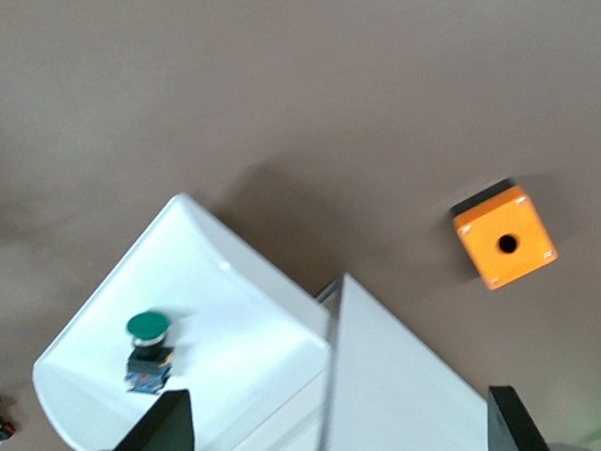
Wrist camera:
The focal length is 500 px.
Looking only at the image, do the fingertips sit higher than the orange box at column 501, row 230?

no

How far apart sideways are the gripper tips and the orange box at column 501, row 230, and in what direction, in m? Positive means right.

0.139

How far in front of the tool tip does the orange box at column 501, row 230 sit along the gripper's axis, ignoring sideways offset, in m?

0.325

